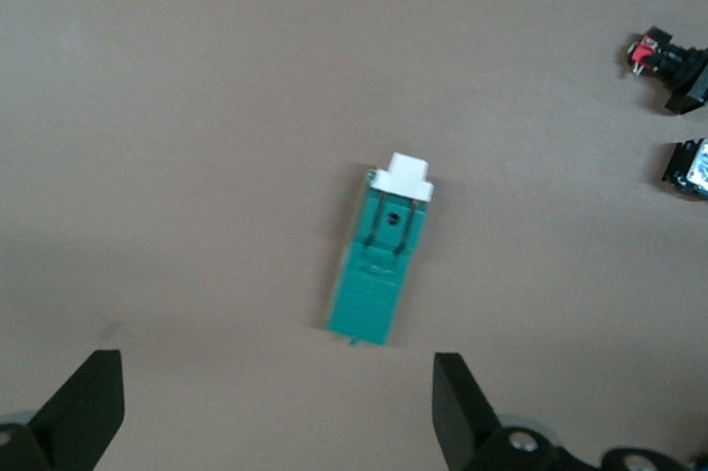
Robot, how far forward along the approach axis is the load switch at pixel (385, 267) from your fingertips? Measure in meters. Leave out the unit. 0.202
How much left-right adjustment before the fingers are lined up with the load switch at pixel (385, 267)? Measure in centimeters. right by 6.2
